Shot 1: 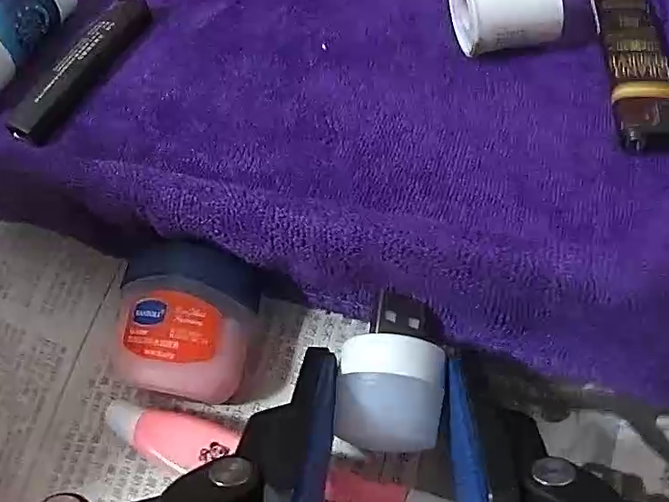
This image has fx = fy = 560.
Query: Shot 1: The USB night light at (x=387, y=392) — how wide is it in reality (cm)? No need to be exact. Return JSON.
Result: {"result_cm": 2}
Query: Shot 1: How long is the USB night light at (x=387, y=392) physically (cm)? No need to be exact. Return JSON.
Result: {"result_cm": 3}
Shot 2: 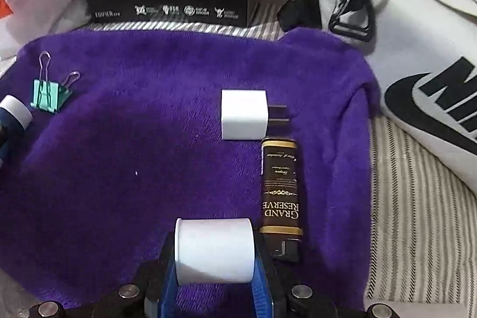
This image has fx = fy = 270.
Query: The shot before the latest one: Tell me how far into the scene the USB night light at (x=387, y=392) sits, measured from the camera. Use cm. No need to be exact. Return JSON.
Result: {"result_cm": 11}
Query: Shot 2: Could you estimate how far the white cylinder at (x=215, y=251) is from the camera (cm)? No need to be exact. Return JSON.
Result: {"result_cm": 10}
